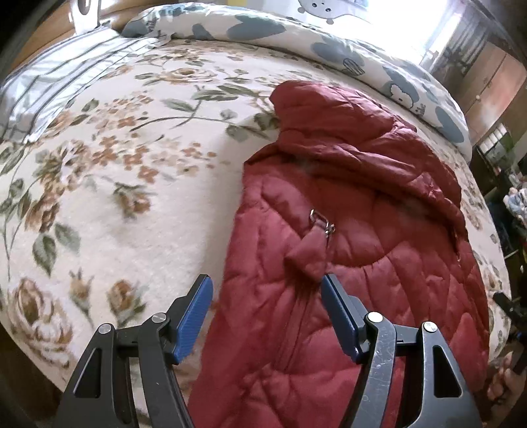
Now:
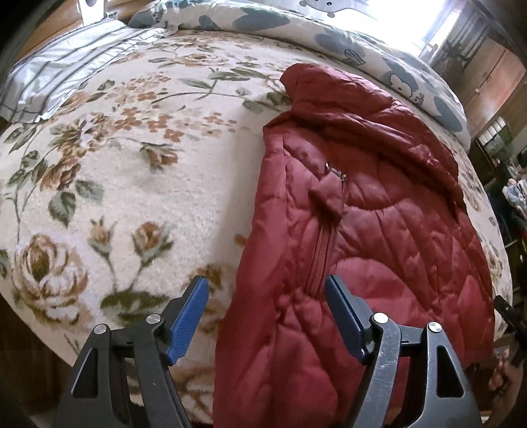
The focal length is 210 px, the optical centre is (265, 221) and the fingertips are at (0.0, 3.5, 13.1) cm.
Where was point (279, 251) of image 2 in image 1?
[241, 339]
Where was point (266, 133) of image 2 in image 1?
[246, 171]
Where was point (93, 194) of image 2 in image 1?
[71, 241]
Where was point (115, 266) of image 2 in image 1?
[95, 323]
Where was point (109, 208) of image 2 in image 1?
[86, 260]
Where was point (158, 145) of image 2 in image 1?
[132, 187]
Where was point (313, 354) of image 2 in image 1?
[278, 422]
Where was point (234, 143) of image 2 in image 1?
[211, 183]
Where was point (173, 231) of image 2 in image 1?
[145, 293]
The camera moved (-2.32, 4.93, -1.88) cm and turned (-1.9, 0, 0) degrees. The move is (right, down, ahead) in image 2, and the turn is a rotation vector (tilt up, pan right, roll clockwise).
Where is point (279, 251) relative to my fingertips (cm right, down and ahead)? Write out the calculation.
Match in image 1: (241, 339)
Lens distortion: too large to triangulate
Depth by eye ≈ 13.6 cm
Right of the camera = (x - centre x) × depth / focal length = (279 - 265) × 13.6 / 210 = 0.9 cm
Down from the camera = (y - centre y) × depth / focal length = (251 - 221) × 13.6 / 210 = 1.9 cm
Offset = (right, down, depth) - fingertips = (0.9, 1.9, 13.6) - (0.0, 3.5, 13.1) = (0.9, -1.6, 0.5) cm
Is that point where the fingertips would close? maybe
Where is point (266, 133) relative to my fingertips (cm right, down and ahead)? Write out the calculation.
Match in image 1: (246, 171)
Lens distortion: too large to triangulate
Depth by eye ≈ 24.7 cm
Right of the camera ≈ 0.2 cm
Down from the camera ≈ -11.1 cm
Offset = (right, down, depth) - fingertips = (0.2, -11.1, 24.7) - (0.0, 3.5, 13.1) = (0.2, -14.6, 11.6) cm
Is that point where the fingertips would close? no
